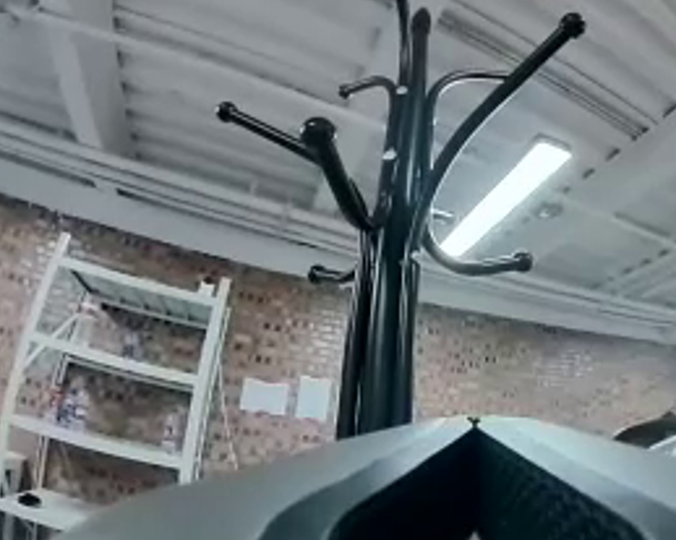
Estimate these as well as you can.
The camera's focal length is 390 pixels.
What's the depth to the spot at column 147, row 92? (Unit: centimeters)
247.9 cm.
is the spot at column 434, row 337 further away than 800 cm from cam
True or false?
False.
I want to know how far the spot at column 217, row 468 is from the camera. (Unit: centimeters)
257.6 cm.
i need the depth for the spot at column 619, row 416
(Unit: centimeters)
329.4 cm.
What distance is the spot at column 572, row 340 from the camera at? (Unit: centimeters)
351.0 cm.
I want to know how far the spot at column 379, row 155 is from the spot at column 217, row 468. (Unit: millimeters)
2325 mm.
